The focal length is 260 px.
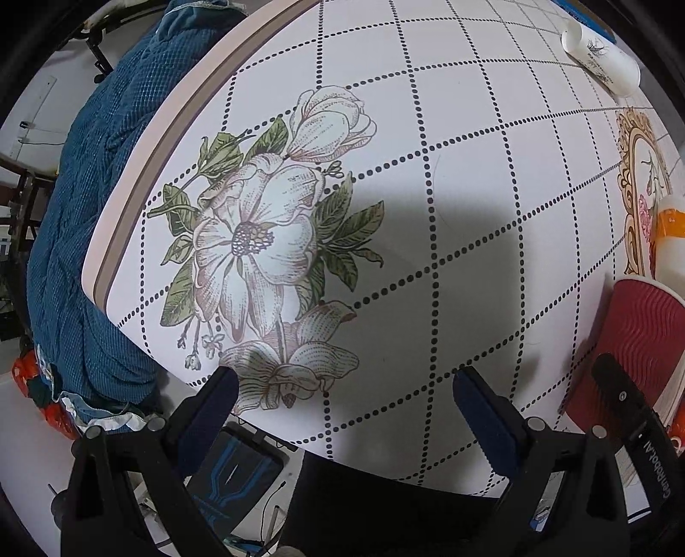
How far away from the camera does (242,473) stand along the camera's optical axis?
973mm

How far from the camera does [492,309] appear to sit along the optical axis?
154mm

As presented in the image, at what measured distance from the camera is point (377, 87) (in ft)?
0.472

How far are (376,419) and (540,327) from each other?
0.138 meters

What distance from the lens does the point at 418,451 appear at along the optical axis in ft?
0.529

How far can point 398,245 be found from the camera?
152 mm

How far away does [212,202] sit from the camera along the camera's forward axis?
15.1cm

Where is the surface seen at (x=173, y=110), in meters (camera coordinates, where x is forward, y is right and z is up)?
(0.144, -0.142, 0.151)

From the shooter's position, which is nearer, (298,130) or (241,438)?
(298,130)

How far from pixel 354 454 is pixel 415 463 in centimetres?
4.8

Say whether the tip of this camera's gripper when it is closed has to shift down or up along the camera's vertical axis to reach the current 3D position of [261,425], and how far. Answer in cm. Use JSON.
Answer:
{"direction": "down", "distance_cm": 5.8}

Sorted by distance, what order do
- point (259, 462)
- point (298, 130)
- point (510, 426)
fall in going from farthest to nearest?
1. point (259, 462)
2. point (298, 130)
3. point (510, 426)

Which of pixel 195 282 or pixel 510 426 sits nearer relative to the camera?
pixel 510 426

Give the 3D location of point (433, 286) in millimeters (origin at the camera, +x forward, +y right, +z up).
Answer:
(153, 54, 3)

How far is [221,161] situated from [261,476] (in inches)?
51.71

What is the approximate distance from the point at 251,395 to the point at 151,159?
19.8cm

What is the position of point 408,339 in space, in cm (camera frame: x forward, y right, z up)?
(15.6, 3.9, -2.9)

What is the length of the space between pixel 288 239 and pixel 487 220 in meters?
0.128

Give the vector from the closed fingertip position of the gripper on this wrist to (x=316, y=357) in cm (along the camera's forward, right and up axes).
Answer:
(2.6, -1.7, -0.6)

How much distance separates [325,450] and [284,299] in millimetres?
109

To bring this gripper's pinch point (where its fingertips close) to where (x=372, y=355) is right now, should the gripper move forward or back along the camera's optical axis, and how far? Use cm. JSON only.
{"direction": "forward", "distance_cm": 2.6}

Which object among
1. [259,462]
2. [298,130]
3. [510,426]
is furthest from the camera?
[259,462]

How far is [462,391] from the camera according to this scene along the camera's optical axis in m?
0.099

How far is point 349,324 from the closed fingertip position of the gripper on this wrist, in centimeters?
3.0

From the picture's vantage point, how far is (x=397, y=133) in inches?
5.78

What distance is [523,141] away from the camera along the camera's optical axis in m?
0.145

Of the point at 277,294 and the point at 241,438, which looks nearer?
the point at 277,294
